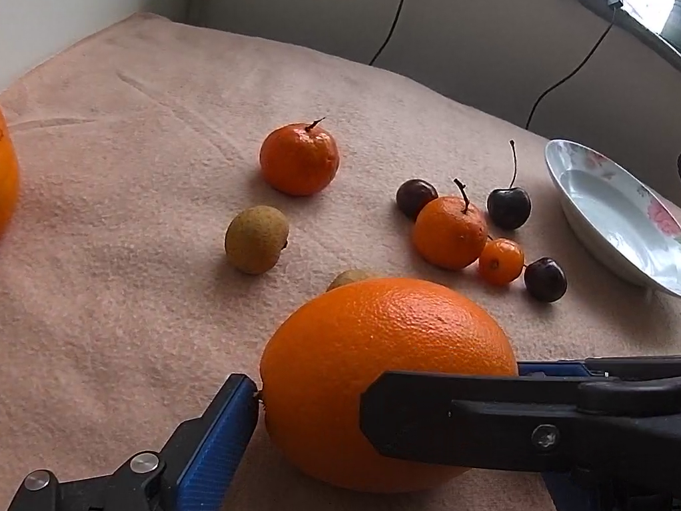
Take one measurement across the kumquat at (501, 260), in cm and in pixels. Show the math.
Actual size ≈ 2.5 cm
Opposite edges: (490, 284), (511, 241)
Apparent size = √((511 − 490)² + (284 − 241)²) = 48 px
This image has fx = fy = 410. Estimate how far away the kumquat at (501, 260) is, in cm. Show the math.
Distance = focal length × actual size ÷ apparent size = 410 × 2.5 ÷ 48 = 21.4 cm
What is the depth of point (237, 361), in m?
0.134
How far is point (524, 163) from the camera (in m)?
0.336
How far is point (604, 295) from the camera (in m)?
0.244
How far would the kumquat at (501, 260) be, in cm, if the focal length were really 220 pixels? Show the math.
Distance = focal length × actual size ÷ apparent size = 220 × 2.5 ÷ 48 = 11.5 cm
